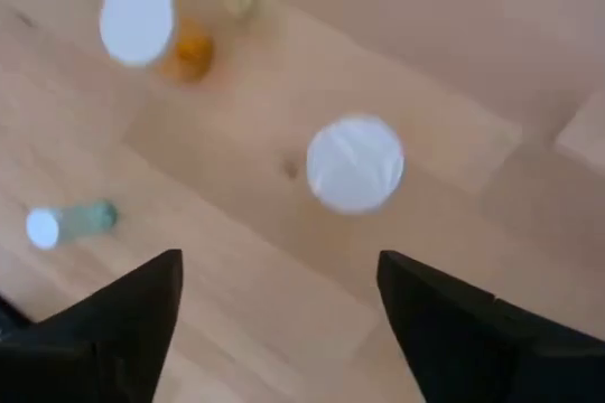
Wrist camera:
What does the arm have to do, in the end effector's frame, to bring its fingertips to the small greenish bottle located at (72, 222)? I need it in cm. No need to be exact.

13 cm left, 4 cm down and 13 cm forward

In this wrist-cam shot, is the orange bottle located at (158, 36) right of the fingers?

no

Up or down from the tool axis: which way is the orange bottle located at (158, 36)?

up

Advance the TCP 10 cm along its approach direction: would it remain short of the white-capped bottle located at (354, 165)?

no

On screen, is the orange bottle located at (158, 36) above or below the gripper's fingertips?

above

